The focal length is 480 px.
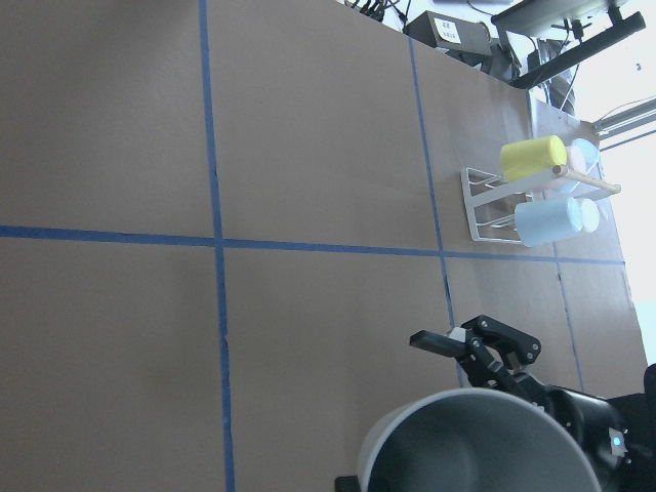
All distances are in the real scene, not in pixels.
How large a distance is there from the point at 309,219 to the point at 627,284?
1057 millimetres

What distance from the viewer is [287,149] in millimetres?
614

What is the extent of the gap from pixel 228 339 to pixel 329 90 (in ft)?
1.28

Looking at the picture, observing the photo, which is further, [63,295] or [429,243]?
[429,243]

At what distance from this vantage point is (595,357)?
40.92 inches

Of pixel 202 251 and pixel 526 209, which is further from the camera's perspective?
pixel 526 209

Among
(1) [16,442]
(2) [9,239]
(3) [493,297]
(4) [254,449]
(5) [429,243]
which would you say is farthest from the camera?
(3) [493,297]

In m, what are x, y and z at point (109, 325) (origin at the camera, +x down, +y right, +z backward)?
(0.069, -0.199, -0.431)

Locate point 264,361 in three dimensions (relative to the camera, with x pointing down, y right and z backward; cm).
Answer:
(12.4, -7.0, -52.3)

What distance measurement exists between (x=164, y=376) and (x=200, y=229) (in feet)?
0.51

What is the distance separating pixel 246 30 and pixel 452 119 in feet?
1.42

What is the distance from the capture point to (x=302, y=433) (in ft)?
1.75

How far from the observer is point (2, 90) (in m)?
0.42

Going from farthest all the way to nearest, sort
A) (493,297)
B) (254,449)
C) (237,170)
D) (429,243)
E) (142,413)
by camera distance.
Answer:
(493,297)
(429,243)
(237,170)
(254,449)
(142,413)

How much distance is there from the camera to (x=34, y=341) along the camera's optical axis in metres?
0.39

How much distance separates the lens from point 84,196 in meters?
0.44

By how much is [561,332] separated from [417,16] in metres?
0.75

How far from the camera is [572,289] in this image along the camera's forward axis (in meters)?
1.04

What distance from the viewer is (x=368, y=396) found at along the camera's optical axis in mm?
606

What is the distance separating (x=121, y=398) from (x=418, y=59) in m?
0.73

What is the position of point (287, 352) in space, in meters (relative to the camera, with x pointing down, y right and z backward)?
(0.118, -0.047, -0.545)

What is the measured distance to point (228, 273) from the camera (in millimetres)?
519

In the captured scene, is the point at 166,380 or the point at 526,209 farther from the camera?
the point at 526,209
